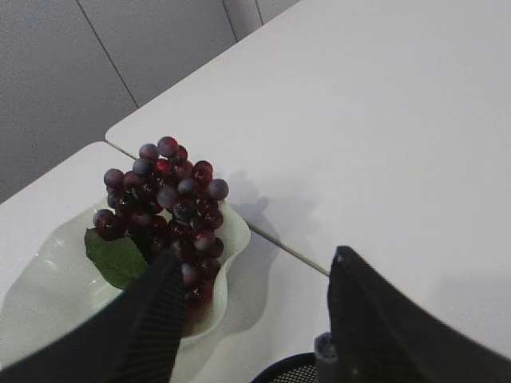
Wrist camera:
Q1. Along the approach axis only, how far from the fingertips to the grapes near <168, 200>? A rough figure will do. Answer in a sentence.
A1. The along-axis distance from the fingertips to the grapes near <168, 200> works out to 195 mm.

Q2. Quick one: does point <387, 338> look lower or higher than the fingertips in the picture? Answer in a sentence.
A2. In the picture, point <387, 338> appears lower than the fingertips.

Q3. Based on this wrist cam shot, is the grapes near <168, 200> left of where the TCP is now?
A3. Yes.

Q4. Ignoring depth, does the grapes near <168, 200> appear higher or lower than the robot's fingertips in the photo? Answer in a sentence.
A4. In the photo, the grapes near <168, 200> appears higher than the robot's fingertips.

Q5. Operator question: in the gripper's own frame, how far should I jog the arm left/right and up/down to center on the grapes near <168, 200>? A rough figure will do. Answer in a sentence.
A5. To center the grapes near <168, 200> on the tool axis, the gripper moves 68 mm left and 82 mm down.

